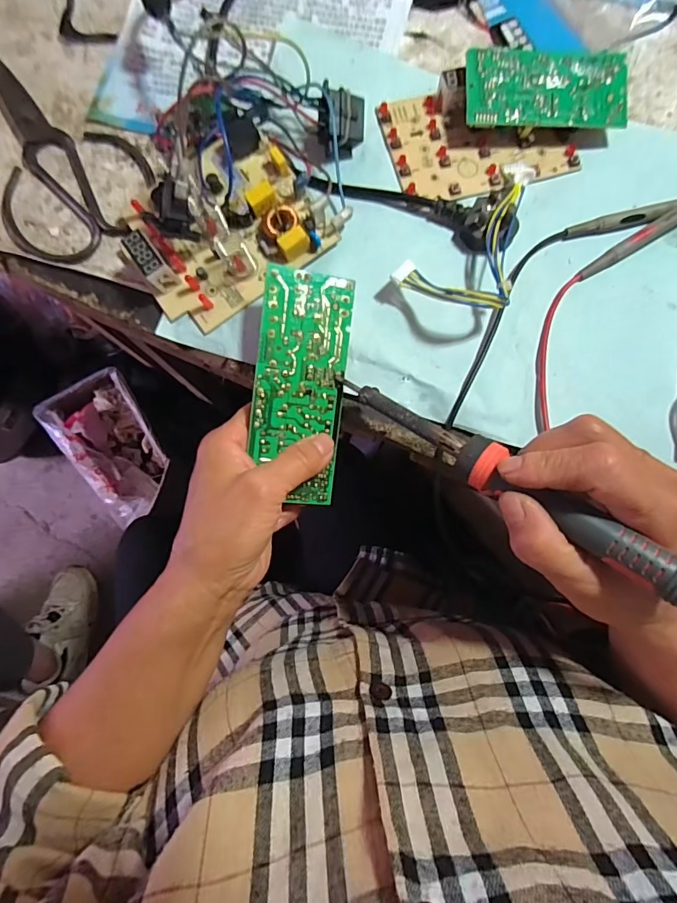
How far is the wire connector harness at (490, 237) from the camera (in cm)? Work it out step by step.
Edges: (393, 282), (526, 183)
Real size ≈ 10.7 cm
Size in the image = √((526 - 393)² + (282 - 183)²) = 166 px
Focal length ≈ 460 px
Depth = focal length × real size / size in the image = 460 × 10.7 / 166 = 29.7 cm
